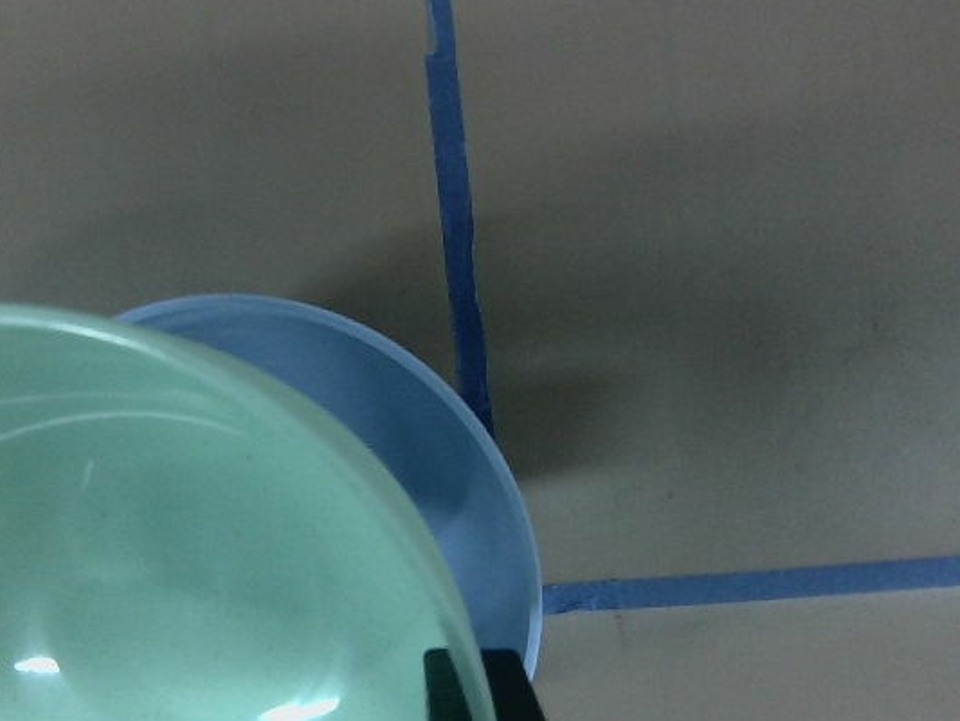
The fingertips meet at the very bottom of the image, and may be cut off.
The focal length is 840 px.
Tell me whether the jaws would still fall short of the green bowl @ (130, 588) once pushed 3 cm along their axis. Nope
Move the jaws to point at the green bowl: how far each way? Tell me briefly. It needs 7.0 cm to the left and 1.7 cm up.
